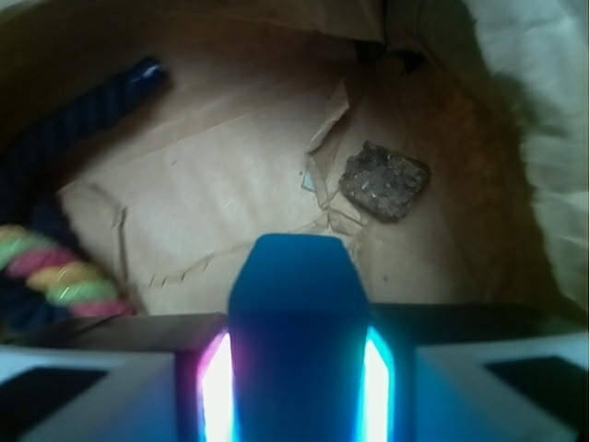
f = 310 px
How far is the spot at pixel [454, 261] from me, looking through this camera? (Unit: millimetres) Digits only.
144
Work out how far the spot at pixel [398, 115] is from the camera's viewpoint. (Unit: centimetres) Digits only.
14.6
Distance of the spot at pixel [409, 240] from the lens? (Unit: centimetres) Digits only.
14.4
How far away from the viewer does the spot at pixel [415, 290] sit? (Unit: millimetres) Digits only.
143
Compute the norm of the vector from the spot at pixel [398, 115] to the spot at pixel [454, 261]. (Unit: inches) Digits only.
3.0
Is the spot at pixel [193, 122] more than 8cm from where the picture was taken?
Yes
